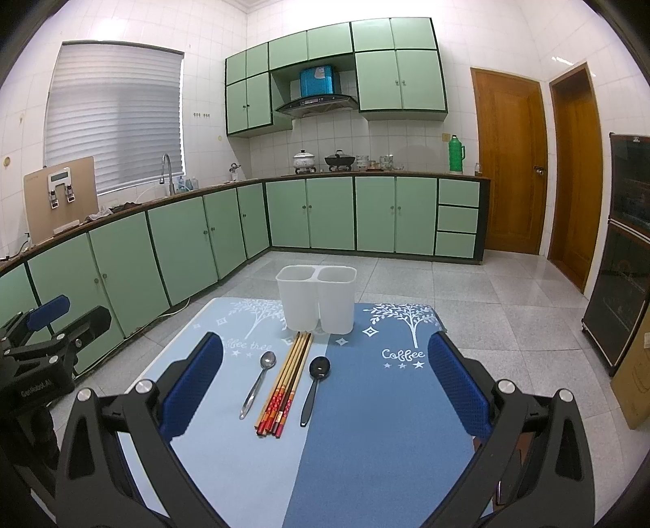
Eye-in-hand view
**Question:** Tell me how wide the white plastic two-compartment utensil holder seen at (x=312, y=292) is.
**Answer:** 14.2cm

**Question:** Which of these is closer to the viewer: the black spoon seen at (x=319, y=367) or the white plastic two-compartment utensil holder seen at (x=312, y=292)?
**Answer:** the black spoon

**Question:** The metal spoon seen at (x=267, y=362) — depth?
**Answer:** 41.1cm

